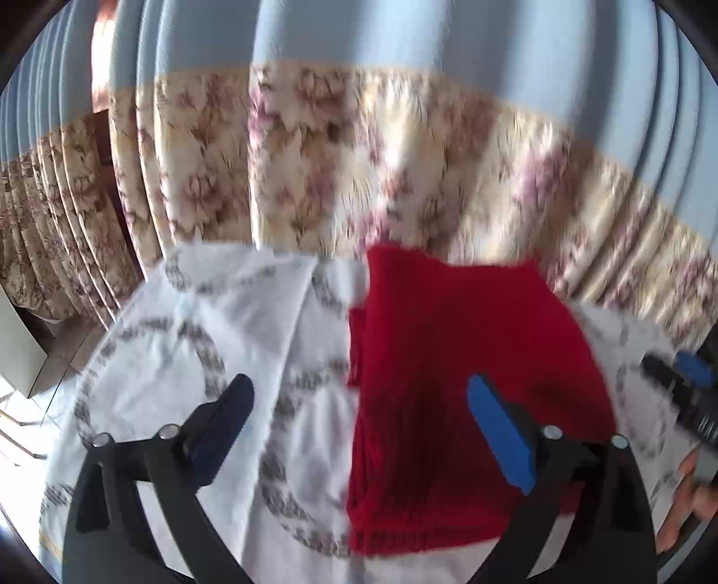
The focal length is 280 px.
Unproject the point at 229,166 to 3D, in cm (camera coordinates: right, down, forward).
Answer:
(-28.4, -28.0, 50.7)

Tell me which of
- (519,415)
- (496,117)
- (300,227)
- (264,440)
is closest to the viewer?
(519,415)

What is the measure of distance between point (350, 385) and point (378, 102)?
414 millimetres

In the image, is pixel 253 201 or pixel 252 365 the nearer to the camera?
pixel 252 365

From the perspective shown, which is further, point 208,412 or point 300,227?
point 300,227

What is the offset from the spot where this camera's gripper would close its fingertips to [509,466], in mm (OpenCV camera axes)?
(49, 21, -64)

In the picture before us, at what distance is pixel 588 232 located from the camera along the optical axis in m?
0.415

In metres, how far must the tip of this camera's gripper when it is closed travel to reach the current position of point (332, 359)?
0.112

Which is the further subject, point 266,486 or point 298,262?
point 298,262

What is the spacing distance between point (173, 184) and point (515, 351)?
0.583 metres

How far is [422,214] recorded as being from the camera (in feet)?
1.562

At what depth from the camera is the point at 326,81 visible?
1.232ft

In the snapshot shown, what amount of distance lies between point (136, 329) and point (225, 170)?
1.386ft

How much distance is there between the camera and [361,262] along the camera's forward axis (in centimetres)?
35.0

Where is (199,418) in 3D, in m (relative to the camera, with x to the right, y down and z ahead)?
(-0.053, 0.040, 0.073)

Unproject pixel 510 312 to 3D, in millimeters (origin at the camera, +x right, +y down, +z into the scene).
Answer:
(134, 15, 220)

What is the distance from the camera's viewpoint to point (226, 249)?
1.089ft

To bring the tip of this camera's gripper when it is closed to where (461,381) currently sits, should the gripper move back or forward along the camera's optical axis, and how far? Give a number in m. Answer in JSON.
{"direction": "forward", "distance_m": 0.050}

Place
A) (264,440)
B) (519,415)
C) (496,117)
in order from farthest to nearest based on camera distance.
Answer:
(496,117) > (264,440) > (519,415)

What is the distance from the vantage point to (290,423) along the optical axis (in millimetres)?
188

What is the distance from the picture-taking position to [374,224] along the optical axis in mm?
476

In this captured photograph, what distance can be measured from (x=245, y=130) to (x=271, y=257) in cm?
35.4

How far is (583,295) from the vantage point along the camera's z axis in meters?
0.530

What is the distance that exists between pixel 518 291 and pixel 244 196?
0.594 m

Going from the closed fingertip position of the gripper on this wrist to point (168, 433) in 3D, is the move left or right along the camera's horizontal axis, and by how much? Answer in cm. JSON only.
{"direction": "left", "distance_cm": 5.8}

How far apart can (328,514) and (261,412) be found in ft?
0.304

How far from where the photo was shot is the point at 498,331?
0.679 feet
